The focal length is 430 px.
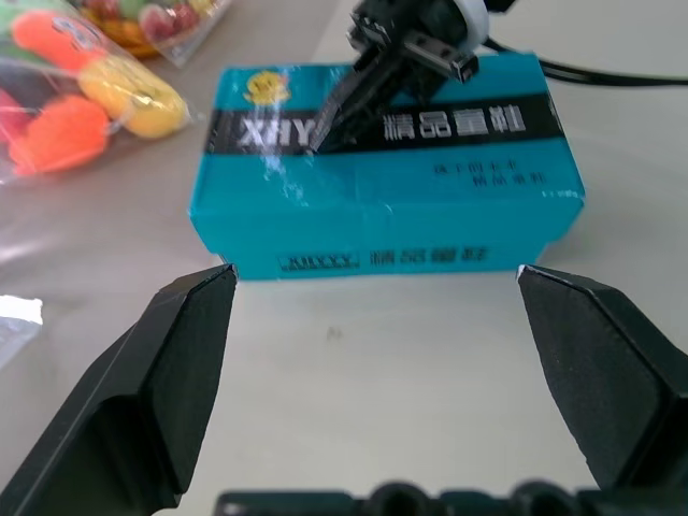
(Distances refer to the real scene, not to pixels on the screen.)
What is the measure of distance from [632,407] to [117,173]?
351 mm

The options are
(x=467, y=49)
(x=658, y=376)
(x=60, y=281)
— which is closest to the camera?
(x=658, y=376)

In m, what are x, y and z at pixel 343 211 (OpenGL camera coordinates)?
(0.000, 0.025, -0.216)

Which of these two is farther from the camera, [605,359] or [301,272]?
[301,272]

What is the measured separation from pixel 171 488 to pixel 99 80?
1.061ft

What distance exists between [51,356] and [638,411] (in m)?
0.298

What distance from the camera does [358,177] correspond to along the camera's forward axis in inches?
8.72

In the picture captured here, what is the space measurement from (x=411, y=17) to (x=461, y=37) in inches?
1.10

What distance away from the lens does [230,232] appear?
23.3cm

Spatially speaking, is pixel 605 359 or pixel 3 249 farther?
pixel 3 249

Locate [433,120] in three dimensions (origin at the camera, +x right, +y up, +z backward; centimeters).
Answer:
(5.0, 7.8, -23.7)

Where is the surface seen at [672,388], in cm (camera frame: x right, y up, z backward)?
(4.6, -1.8, -5.8)

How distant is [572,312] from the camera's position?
0.081 metres

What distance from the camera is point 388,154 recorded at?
227 millimetres

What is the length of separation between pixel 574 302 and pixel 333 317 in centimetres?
19.3

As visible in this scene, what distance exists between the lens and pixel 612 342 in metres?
0.069

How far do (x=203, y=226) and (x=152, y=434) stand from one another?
17.9 centimetres

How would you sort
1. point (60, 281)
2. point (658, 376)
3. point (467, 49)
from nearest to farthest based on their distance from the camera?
point (658, 376)
point (467, 49)
point (60, 281)

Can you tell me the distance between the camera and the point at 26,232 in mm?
303

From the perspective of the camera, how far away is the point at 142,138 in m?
0.340

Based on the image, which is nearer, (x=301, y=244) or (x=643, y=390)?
(x=643, y=390)

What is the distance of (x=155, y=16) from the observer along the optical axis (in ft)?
1.188

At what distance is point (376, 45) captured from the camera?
0.213 metres
